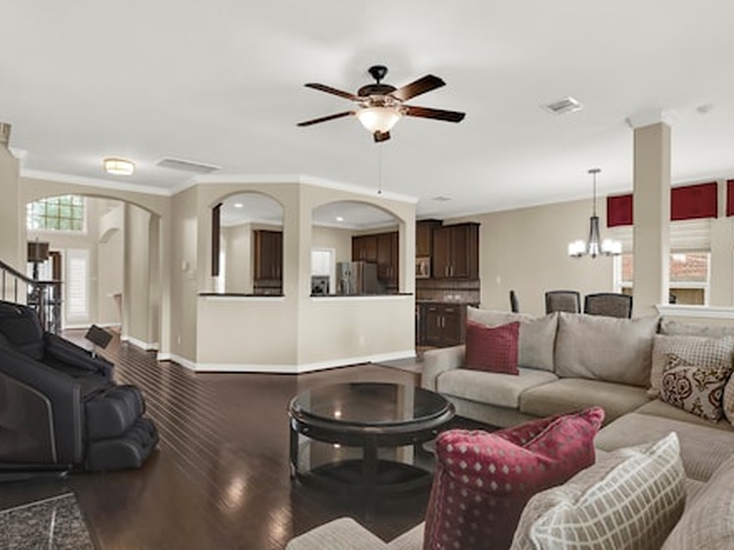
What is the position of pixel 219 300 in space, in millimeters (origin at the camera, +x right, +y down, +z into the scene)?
(-1875, 332, 5915)

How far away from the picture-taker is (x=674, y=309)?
149 inches

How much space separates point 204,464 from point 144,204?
4772mm

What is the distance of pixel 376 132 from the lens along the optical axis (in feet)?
10.4

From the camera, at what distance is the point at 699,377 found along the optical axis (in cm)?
262

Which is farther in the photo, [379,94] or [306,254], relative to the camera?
[306,254]

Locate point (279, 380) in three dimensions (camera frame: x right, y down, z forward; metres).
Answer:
(-1.01, 1.23, 5.39)

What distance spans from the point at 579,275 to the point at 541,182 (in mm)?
1767

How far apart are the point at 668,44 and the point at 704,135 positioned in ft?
7.19

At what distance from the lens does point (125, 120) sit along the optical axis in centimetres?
396

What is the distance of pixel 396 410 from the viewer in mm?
2611

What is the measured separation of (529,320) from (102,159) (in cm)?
474

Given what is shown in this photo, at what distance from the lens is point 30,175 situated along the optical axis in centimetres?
569

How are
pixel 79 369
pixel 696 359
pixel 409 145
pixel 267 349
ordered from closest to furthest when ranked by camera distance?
pixel 696 359
pixel 79 369
pixel 409 145
pixel 267 349

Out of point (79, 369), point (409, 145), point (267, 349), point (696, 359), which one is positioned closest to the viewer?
point (696, 359)

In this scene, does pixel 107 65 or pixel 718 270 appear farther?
pixel 718 270

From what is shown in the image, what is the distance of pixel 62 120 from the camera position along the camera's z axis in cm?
395

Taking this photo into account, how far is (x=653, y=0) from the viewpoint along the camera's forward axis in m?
2.28

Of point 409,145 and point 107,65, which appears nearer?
point 107,65

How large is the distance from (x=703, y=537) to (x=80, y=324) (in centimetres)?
1214

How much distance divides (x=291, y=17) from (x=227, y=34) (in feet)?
1.35

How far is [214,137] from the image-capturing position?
4.40 m

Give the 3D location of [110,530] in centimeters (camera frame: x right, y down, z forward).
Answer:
(-119, 119, 216)
